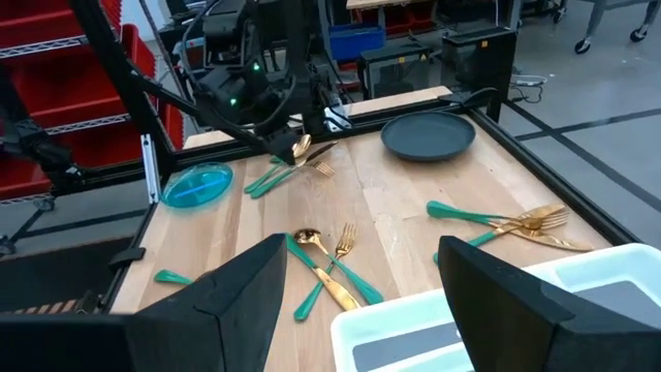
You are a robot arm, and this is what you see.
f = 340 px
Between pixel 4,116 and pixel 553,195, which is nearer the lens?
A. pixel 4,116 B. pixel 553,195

B

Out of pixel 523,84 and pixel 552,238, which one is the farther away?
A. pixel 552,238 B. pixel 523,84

B

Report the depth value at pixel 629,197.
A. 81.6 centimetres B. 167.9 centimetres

B

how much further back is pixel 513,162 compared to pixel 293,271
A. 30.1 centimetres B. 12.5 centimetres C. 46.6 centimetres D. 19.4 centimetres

B

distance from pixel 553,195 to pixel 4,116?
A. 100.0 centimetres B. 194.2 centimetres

A

